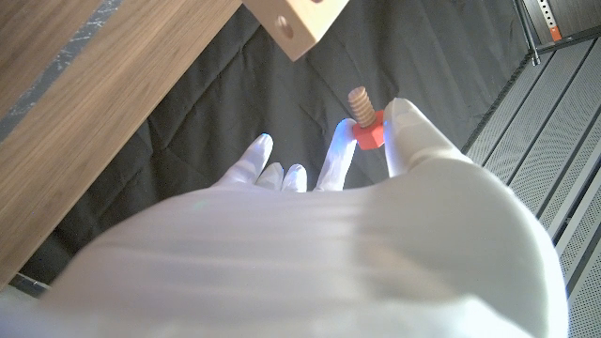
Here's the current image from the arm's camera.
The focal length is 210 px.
Input: I'd like to know which is nearer the camera: the point at (56, 163) or the point at (377, 66). Reply in plain English.
Output: Pretty sure it's the point at (56, 163).
Input: What's the z-distance of the point at (192, 115) from the camera? Reply in plain English.
Output: Approximately 47.8 centimetres.
Input: Say how far the point at (549, 156) is from the point at (377, 66). Reply in plain English.
Output: Roughly 175.7 centimetres in a straight line.
Input: Is the point at (235, 141) further away from the camera than the point at (549, 156)?
Output: No
Input: Which one is closer to the lens, the point at (109, 103) or the point at (470, 63), in this image? Reply in plain English.
Output: The point at (109, 103) is the nearer one.
